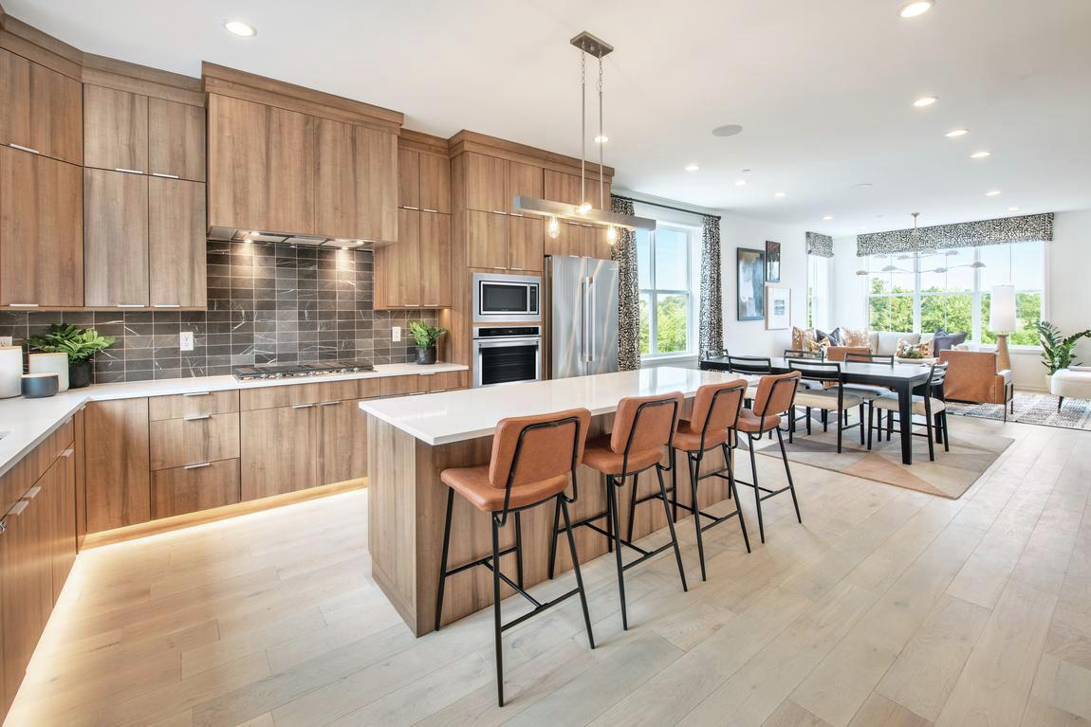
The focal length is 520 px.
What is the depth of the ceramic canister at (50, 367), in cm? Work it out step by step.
Endpoints: (28, 372), (69, 372)
Actual span ≈ 22.5 cm
Span in the image = 69 - 28 = 41 px
Distance from the camera = focal length · actual span / span in the image = 520 · 22.5 / 41 = 285.4 cm
